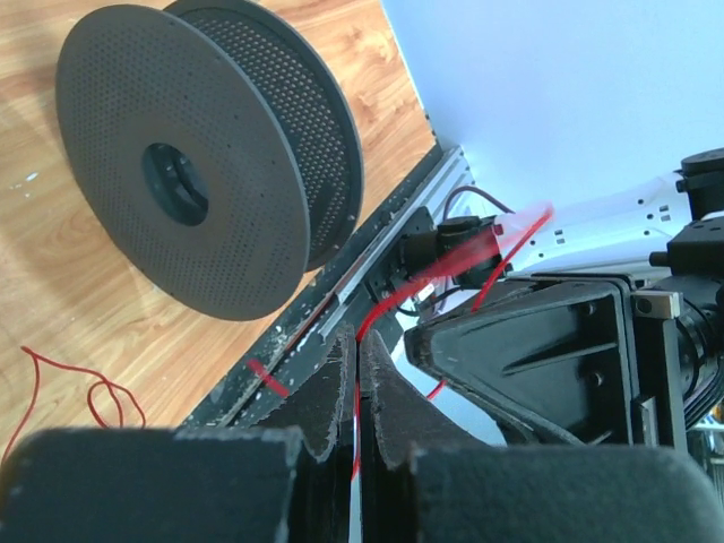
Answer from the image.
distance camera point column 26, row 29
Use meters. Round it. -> Around 0.34 meters.
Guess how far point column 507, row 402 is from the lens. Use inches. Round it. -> Estimated at 7 inches.
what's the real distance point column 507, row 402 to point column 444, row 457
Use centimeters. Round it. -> Around 16 centimeters.
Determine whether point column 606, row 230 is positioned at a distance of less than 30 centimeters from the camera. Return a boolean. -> False
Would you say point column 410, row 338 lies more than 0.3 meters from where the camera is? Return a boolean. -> False
